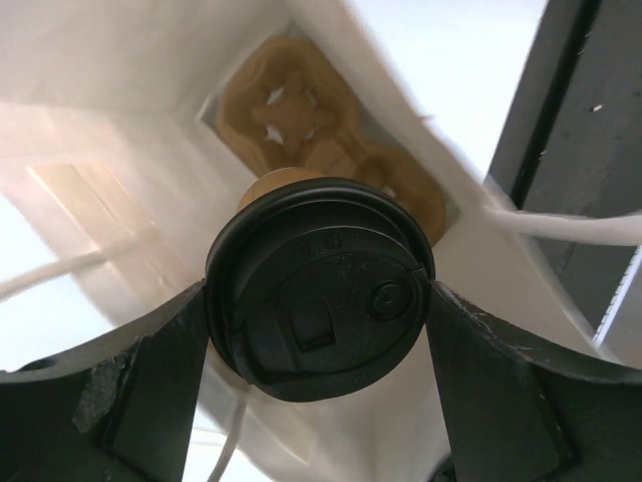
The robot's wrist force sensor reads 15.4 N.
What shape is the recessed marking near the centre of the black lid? Roughly square
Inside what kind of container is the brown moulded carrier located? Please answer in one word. Bag
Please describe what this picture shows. A gripper with two dark fingers holds a cup with a black lid above an open white bag that has a brown moulded cup carrier inside.
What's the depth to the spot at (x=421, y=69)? around 34.5 cm
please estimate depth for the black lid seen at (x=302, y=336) around 12.8 cm
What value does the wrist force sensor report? 15.4 N
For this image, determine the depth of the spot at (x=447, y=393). around 12.4 cm
